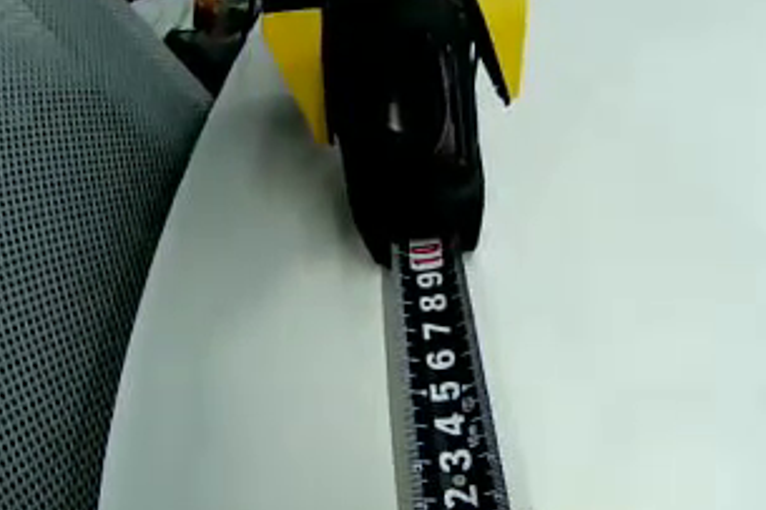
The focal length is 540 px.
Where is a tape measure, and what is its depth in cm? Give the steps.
Position in the image: (448, 428)
Endpoints: (401, 420), (488, 406)
Apparent span = sqrt((488 - 401)^2 + (420 - 406)^2) = 88 px
Actual span ≈ 2.3 cm
Depth = focal length * actual span / apparent span = 540 * 2.3 / 88 = 14.1 cm
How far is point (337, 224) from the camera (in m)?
0.201
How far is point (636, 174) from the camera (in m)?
0.209
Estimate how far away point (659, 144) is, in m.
0.220
